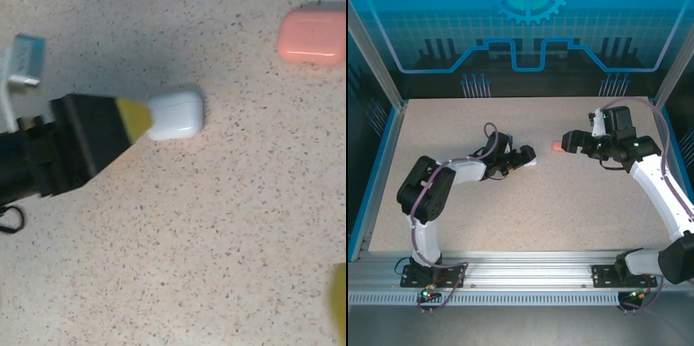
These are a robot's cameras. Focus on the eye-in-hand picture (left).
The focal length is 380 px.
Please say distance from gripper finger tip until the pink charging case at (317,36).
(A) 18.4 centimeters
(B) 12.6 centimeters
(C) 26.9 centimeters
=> (C) 26.9 centimeters
